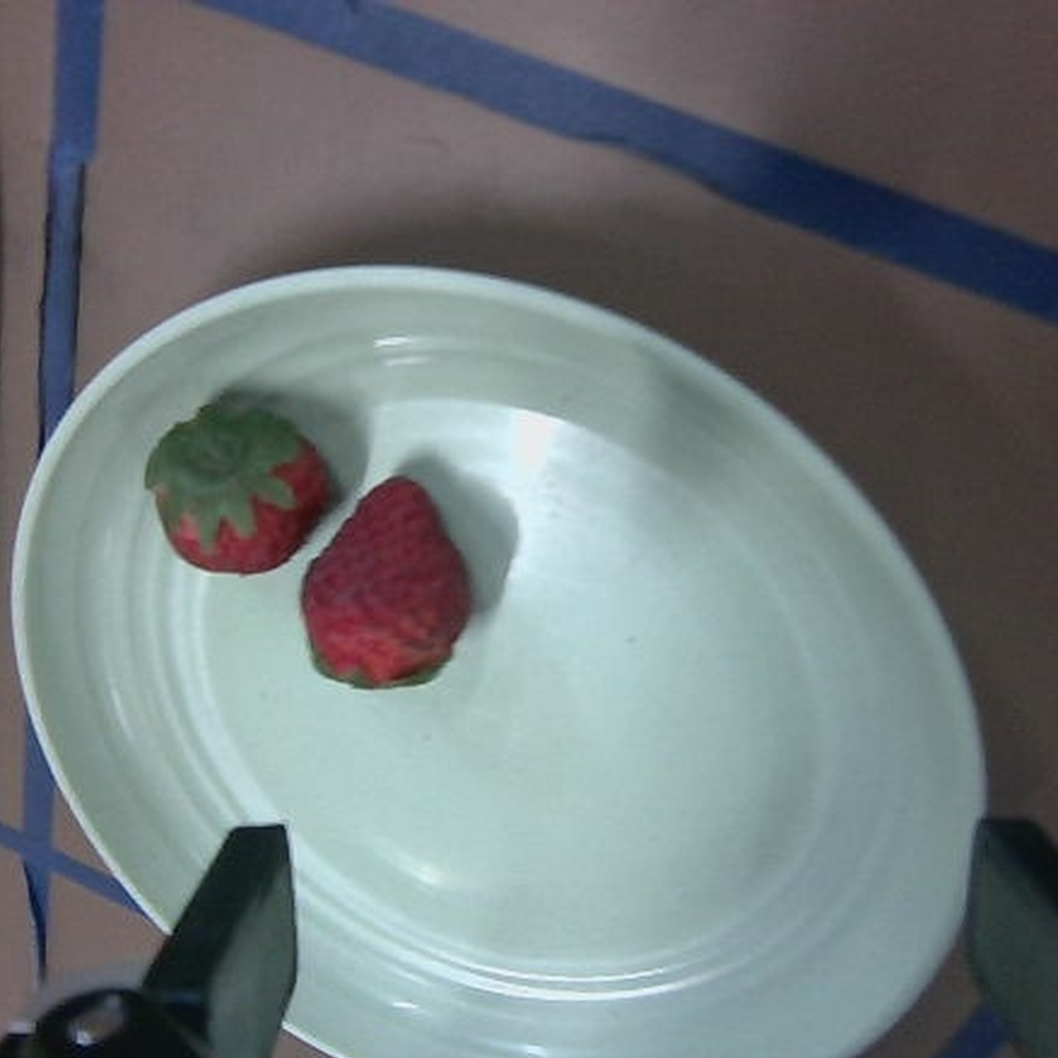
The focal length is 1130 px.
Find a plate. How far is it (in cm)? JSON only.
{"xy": [632, 868], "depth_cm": 24.4}
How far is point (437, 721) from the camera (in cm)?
24.2
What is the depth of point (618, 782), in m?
0.234
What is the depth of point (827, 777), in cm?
21.2
